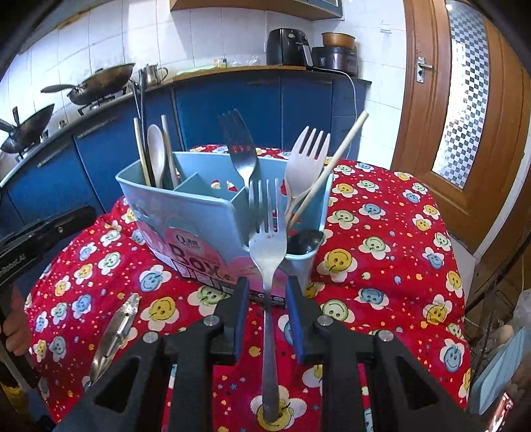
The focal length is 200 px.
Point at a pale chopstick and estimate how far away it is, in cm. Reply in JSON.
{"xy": [356, 126], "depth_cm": 11.0}
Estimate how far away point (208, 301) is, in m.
0.179
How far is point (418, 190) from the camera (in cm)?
30.9
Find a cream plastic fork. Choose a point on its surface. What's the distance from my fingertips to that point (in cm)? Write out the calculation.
Where the fingertips would meet: pixel (268, 287), depth ~ 12.9 cm
Cream plastic fork: pixel (303, 168), depth ~ 14.4 cm
Ahead = object depth - fingertip depth = 14.4 - 12.9 = 1.5 cm
Right of the fingertips ~ 2.6 cm
Down from the fingertips ~ -8.2 cm
Distance = sqrt(ahead**2 + right**2 + down**2) = sqrt(1.5**2 + 2.6**2 + (-8.2)**2) = 8.7 cm
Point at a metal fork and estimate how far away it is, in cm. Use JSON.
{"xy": [236, 135], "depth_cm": 14.6}
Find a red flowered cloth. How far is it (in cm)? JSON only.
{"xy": [386, 267], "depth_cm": 19.1}
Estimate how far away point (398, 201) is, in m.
0.281
